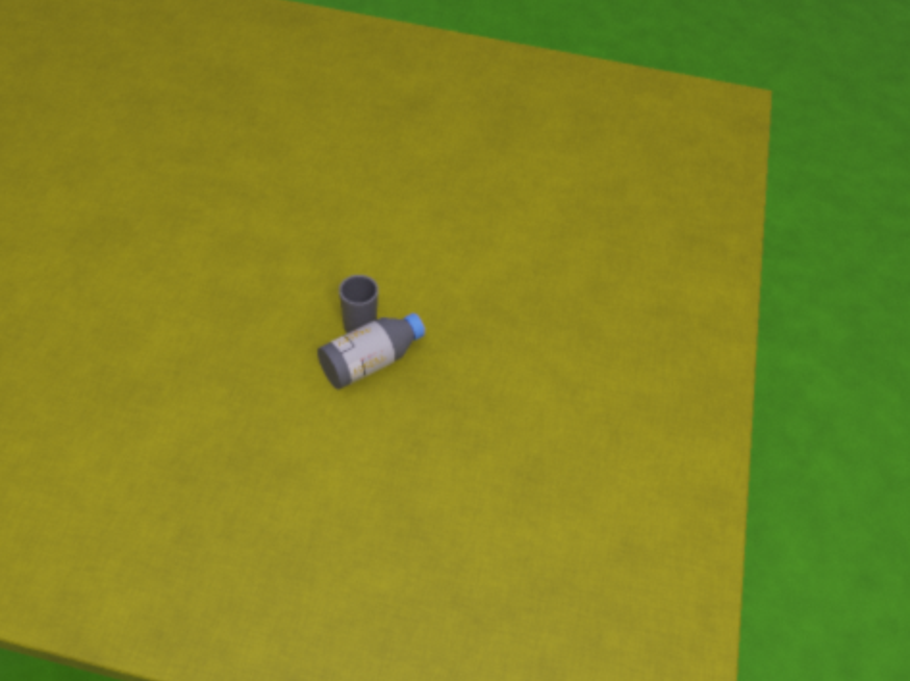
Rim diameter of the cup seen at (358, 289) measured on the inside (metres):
0.041
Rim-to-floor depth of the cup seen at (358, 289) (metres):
0.066
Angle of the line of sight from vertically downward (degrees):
37
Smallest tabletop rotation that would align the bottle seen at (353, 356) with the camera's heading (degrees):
51
